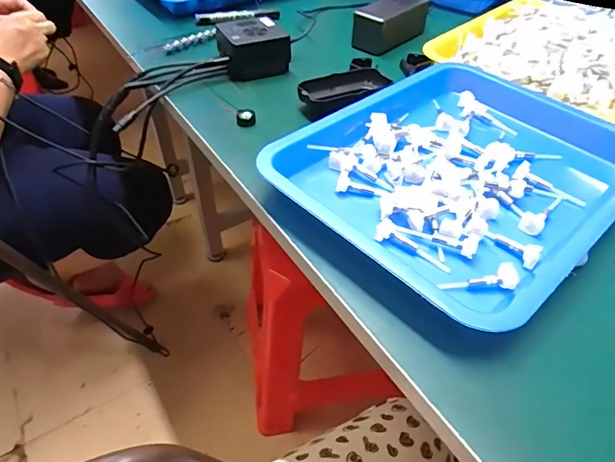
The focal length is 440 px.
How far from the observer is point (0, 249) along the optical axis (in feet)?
2.45

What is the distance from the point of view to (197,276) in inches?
51.90

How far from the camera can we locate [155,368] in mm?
1112

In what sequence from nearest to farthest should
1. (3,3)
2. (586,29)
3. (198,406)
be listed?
(586,29), (3,3), (198,406)

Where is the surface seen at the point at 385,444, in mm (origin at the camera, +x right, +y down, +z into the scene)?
(88, 242, 493)

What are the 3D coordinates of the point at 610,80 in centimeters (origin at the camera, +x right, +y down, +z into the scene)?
(37.8, -18.7, 55.5)

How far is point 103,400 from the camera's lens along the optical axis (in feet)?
3.49

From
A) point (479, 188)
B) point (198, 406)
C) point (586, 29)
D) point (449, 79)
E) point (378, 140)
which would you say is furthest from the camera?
point (198, 406)

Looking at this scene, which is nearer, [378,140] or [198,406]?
[378,140]

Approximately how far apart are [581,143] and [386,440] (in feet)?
1.28

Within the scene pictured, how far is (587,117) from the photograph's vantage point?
0.47 meters

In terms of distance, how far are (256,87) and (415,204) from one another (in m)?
0.29

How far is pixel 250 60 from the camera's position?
564 mm

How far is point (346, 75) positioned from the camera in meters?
0.55

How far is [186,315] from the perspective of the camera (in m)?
1.25

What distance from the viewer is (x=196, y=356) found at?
113.5 centimetres

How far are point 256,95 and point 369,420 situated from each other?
41.8cm

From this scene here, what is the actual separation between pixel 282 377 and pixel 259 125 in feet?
1.71

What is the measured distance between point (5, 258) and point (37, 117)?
309 mm

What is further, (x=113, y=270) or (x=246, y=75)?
(x=113, y=270)

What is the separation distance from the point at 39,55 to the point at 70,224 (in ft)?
0.94

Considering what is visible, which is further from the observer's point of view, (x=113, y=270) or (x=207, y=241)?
(x=207, y=241)

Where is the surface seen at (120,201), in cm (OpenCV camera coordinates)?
(-34.7, -5.5, 82.5)
